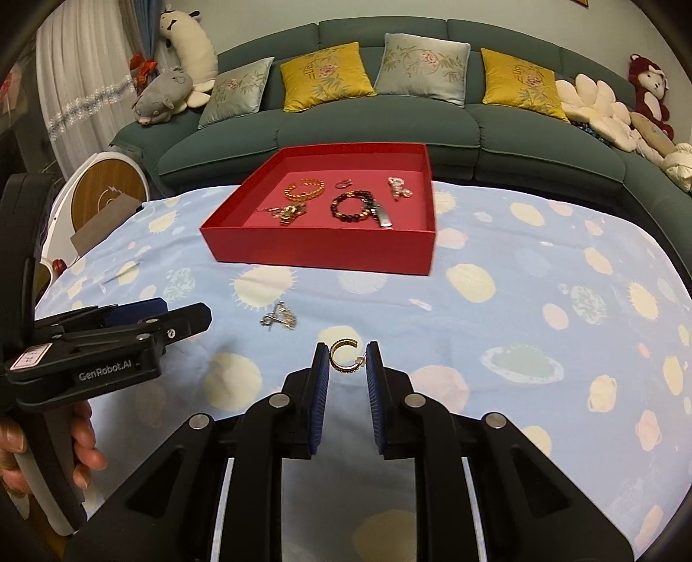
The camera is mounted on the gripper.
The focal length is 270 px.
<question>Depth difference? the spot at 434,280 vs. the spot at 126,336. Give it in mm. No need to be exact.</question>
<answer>137</answer>
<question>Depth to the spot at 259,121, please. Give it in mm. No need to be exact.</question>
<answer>918</answer>
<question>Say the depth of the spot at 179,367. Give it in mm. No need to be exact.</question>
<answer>191</answer>
